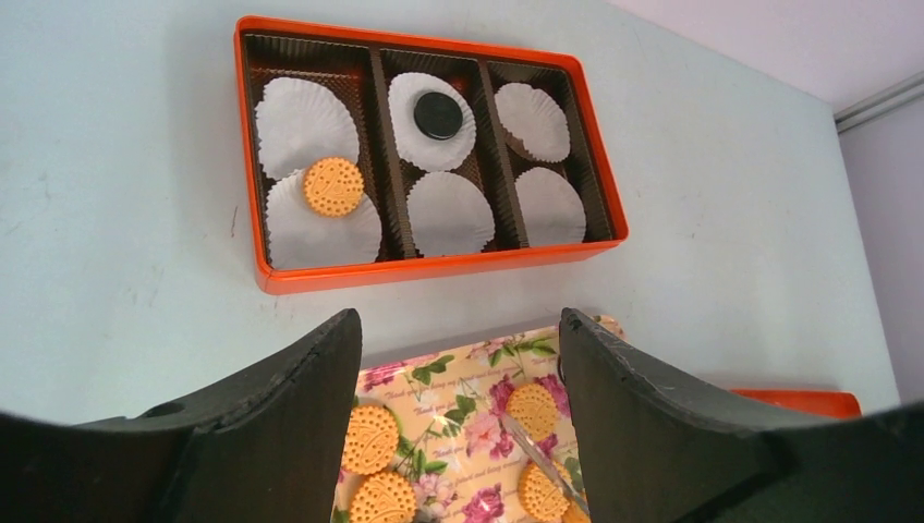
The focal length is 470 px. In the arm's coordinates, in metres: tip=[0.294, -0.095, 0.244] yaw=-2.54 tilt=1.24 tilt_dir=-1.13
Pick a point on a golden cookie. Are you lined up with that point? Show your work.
Golden cookie: pixel (371, 446)
Going straight down, the gripper lands at: (337, 376)
Error right in the image ≈ 0.026 m
Error up in the image ≈ -0.049 m
Image right, in the arm's axes = (cos(yaw), sin(yaw)) = (cos(-2.54), sin(-2.54)) = (-0.824, -0.566)
Image up, in the arm's axes = (-sin(yaw), cos(yaw)) = (0.566, -0.824)
Move = error right · image right + error up · image up = 0.026 · (-0.824, -0.566) + (-0.049) · (0.566, -0.824) = (-0.049, 0.026) m
Target = tip + move = (0.294, -0.095) + (-0.049, 0.026) = (0.245, -0.069) m
Distance to move = √((-0.049)² + 0.026²) = 0.055 m
Lined up (within 0.02 m)? 0.055 ≥ 0.02, so no
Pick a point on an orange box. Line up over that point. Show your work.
Orange box: pixel (498, 64)
Going straight down, the gripper lands at: (337, 376)
Error right in the image ≈ 0.119 m
Error up in the image ≈ 0.287 m
Image right, in the arm's axes = (cos(yaw), sin(yaw)) = (cos(-2.54), sin(-2.54)) = (-0.824, -0.566)
Image up, in the arm's axes = (-sin(yaw), cos(yaw)) = (0.566, -0.824)
Move = error right · image right + error up · image up = 0.119 · (-0.824, -0.566) + 0.287 · (0.566, -0.824) = (0.064, -0.304) m
Target = tip + move = (0.294, -0.095) + (0.064, -0.304) = (0.358, -0.399) m
Distance to move = √(0.064² + (-0.304)²) = 0.311 m
Lined up before moving (within 0.02 m)? 0.311 ≥ 0.02, so no
